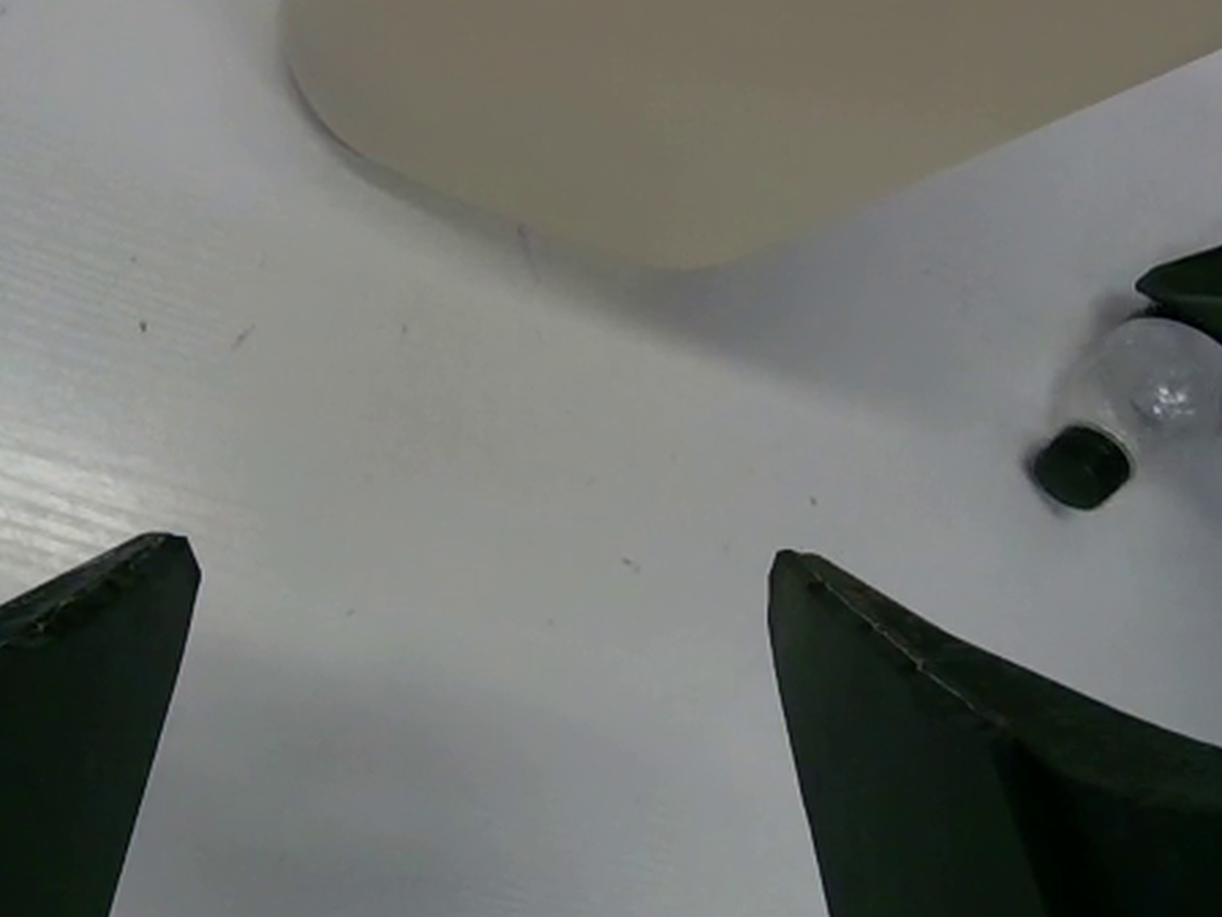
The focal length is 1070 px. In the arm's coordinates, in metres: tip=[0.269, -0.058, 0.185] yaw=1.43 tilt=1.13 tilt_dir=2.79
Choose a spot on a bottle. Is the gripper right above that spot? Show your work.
Bottle: at (1155, 385)
Where the gripper would land: (258, 615)
Offset right in the image ~ 0.313 m
Offset up in the image ~ 0.089 m
Image right, in the arm's axes = (cos(yaw), sin(yaw)) = (cos(1.43), sin(1.43)) = (0.140, 0.990)
Image up, in the arm's axes = (-sin(yaw), cos(yaw)) = (-0.990, 0.140)
Move = offset right * image right + offset up * image up = 0.313 * (0.140, 0.990) + 0.089 * (-0.990, 0.140) = (-0.044, 0.322) m
Target = tip + move = (0.269, -0.058) + (-0.044, 0.322) = (0.225, 0.264) m
Distance to move = sqrt((-0.044)**2 + 0.322**2) = 0.325 m
Lined up (within 0.02 m)? 0.325 >= 0.02, so no
